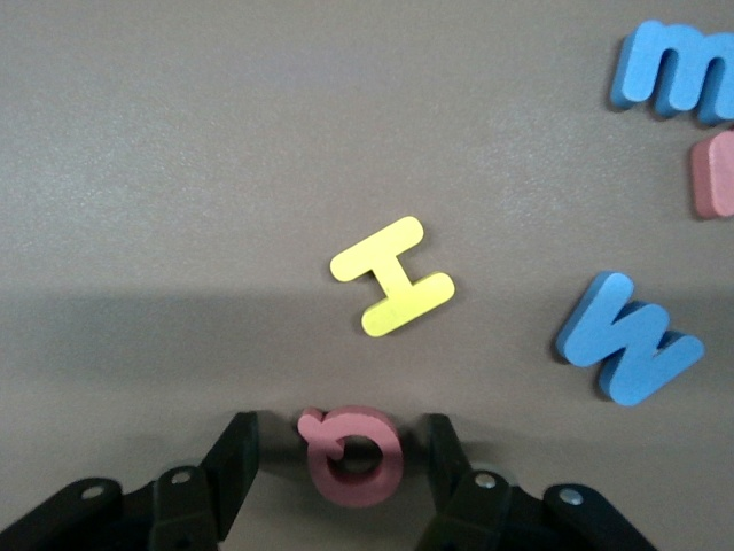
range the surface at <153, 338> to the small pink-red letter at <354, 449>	8 centimetres
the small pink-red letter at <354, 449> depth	15 centimetres
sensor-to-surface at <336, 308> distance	15 centimetres
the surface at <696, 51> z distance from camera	13 centimetres
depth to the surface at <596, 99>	14 centimetres
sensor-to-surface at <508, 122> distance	14 centimetres
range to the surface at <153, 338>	15 centimetres
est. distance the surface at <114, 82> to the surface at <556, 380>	18 centimetres
